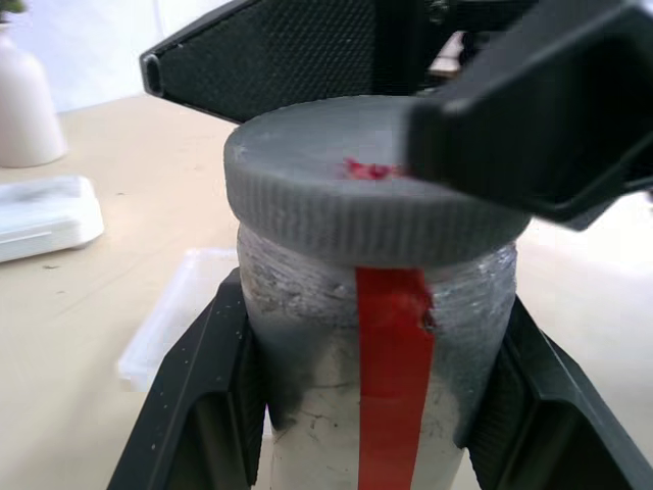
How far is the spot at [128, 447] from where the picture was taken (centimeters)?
The depth is 5.5 cm.
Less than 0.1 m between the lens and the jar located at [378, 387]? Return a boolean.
True
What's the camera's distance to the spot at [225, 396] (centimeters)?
The depth is 5.7 cm.
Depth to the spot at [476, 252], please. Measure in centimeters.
5.4 cm or so.
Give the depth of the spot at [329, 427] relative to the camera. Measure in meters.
0.065 m from the camera.
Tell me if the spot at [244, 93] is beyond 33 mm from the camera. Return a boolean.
True
